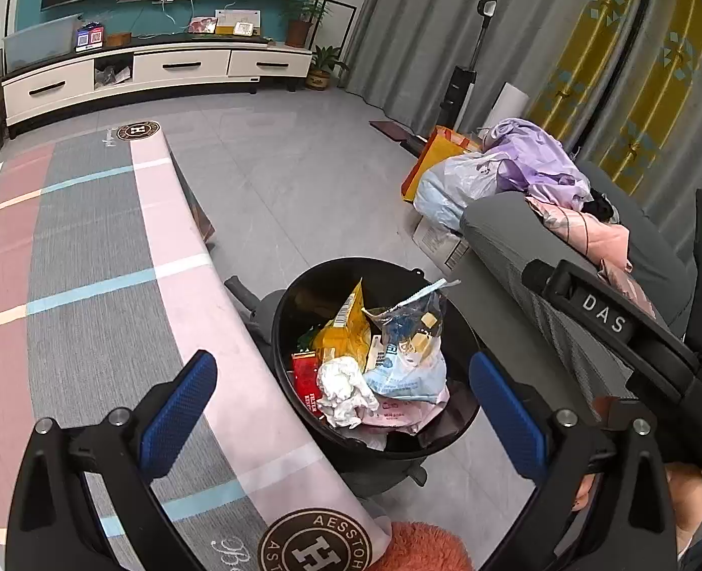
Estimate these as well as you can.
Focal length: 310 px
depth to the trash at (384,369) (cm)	28.3
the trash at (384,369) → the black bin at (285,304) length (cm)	11.0
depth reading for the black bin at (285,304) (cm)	28.0
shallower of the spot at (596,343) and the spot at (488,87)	spot at (596,343)
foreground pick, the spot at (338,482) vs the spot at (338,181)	spot at (338,482)
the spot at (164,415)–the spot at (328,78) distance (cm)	260.6
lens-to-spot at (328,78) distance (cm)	206.5
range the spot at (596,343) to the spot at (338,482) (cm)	58.9
